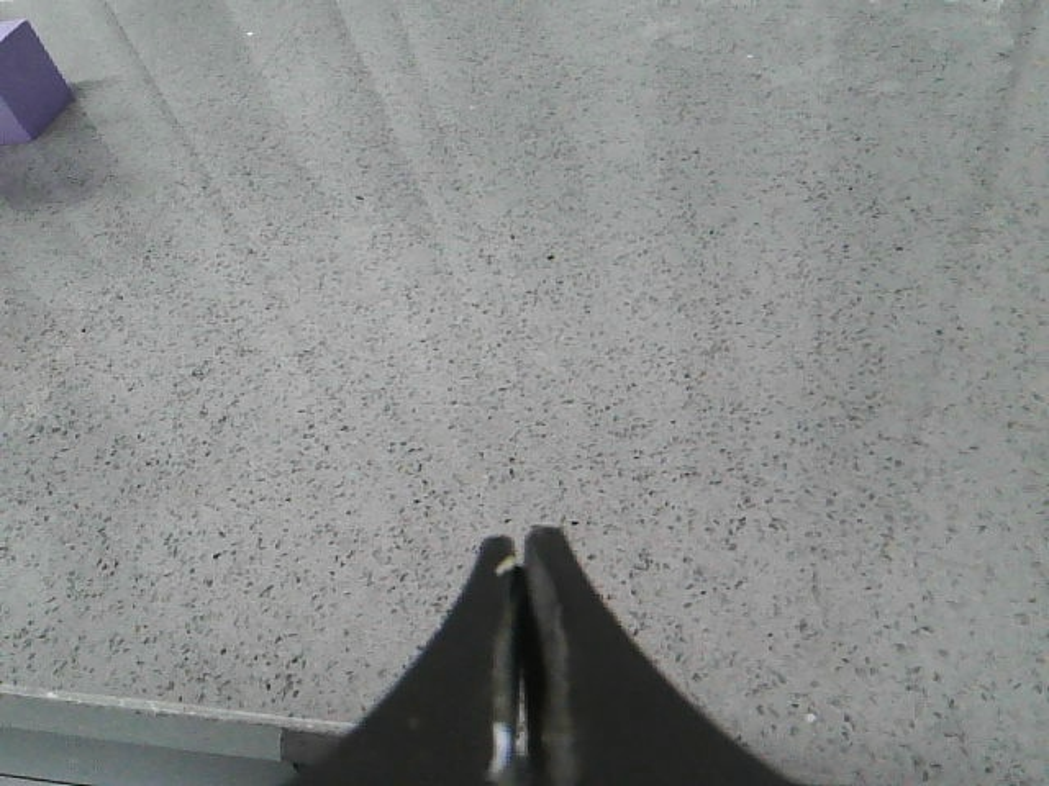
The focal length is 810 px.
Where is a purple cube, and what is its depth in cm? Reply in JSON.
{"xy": [35, 90], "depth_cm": 56.2}
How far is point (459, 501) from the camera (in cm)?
29.2
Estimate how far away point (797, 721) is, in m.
0.223
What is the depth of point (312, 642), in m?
0.266
